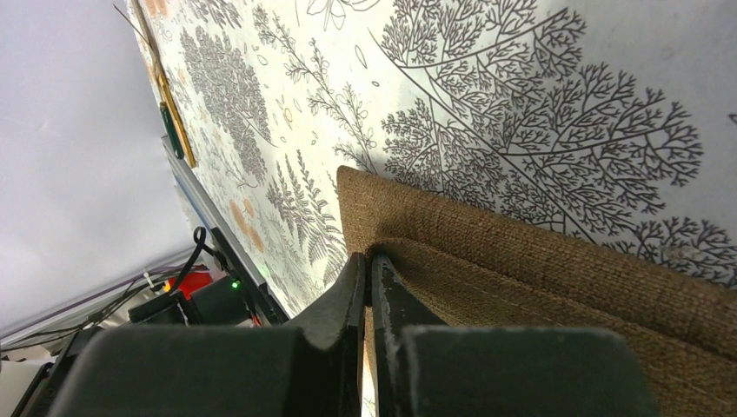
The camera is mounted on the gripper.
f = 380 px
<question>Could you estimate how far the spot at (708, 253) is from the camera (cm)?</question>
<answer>7.4 centimeters</answer>
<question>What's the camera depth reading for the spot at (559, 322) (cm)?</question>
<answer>10.1 centimeters</answer>
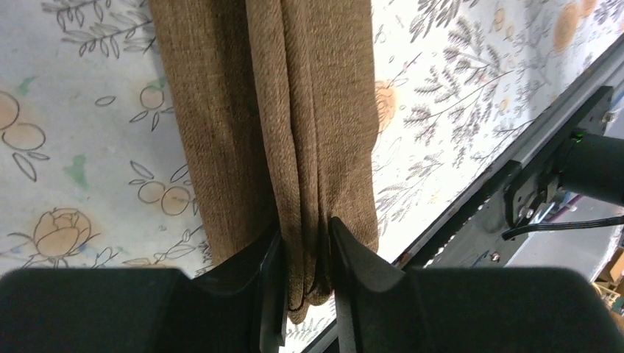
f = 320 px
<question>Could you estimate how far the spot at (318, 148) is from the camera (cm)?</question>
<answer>13.5 centimeters</answer>
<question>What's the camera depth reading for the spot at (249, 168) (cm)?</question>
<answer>13.2 centimeters</answer>
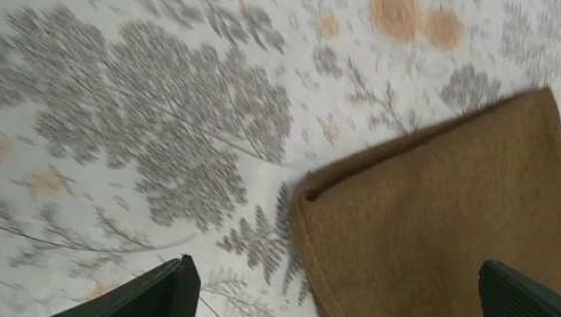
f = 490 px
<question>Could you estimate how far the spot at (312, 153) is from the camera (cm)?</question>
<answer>30.6 centimeters</answer>
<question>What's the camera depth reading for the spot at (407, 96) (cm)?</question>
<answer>33.1 centimeters</answer>
